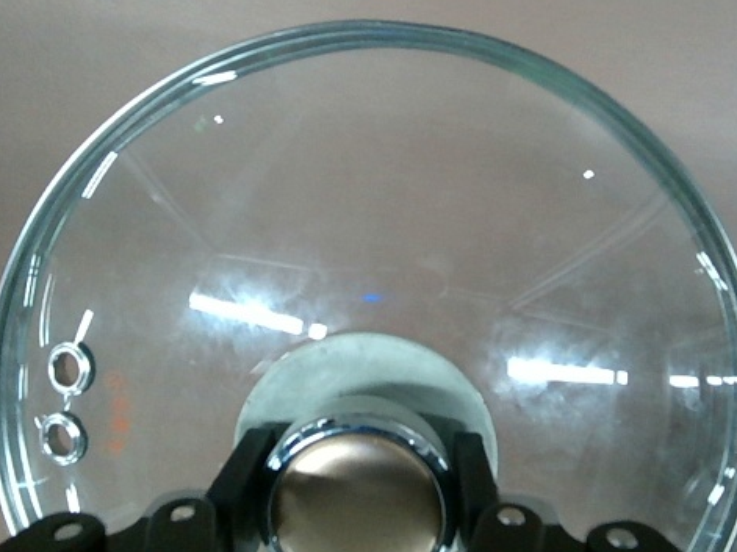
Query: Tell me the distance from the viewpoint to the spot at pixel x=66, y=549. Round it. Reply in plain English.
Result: It's roughly 0.11 metres from the lens.
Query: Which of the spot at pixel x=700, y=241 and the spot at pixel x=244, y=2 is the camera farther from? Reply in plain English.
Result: My answer is the spot at pixel x=244, y=2.
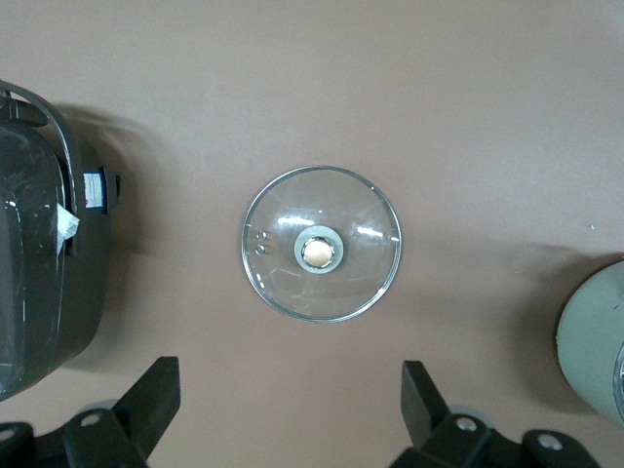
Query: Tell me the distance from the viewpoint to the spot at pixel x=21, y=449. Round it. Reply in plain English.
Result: It's roughly 0.09 metres from the lens.
